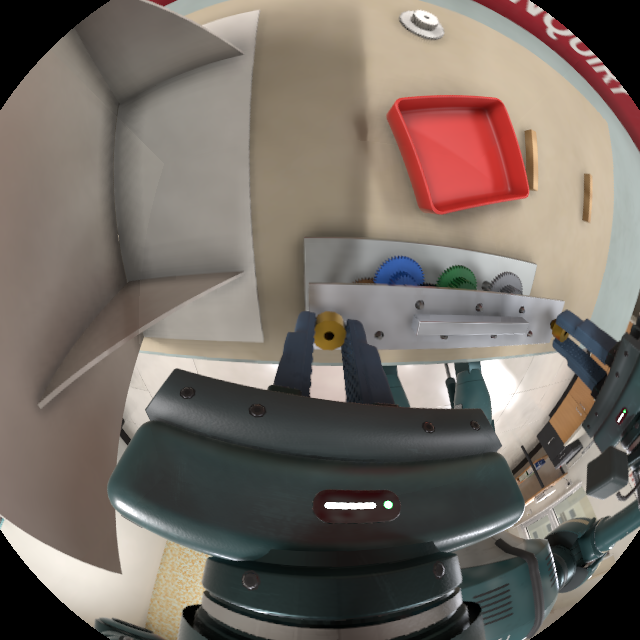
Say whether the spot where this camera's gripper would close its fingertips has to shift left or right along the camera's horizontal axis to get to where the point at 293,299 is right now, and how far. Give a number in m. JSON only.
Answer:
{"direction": "left", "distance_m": 0.034}

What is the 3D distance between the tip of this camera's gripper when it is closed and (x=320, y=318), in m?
0.012

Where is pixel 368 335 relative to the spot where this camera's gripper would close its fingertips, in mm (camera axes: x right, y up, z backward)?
(30, -6, -16)

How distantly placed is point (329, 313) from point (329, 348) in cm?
2.2

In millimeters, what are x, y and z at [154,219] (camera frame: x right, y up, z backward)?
(-186, 113, -195)

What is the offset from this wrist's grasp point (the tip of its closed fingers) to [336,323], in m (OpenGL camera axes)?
(0.004, 0.004, 0.014)

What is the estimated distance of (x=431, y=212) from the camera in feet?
0.561

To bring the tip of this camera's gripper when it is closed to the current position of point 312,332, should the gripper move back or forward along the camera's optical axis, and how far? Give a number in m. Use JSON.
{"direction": "back", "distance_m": 0.028}

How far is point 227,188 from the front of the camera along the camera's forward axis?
0.608 ft

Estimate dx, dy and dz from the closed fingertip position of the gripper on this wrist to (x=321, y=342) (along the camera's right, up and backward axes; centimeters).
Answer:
(-0.5, -0.8, 0.8)

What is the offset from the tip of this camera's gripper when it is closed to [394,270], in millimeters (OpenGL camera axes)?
(61, 50, -43)

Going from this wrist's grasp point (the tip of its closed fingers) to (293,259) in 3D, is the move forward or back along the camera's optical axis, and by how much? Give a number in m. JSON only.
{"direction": "forward", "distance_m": 0.069}

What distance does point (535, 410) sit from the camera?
1534 millimetres

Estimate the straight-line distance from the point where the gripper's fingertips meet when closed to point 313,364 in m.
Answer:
0.152

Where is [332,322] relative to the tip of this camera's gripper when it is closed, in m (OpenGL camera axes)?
(0.002, 0.004, 0.014)

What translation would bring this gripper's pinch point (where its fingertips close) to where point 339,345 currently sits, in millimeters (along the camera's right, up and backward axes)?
(7, -11, 7)

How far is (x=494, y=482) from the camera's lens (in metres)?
0.040

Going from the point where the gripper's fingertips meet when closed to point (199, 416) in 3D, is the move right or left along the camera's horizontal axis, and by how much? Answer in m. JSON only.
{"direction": "left", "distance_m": 0.036}

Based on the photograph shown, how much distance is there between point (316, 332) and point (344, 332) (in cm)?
1.7

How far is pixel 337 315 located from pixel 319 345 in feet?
0.073
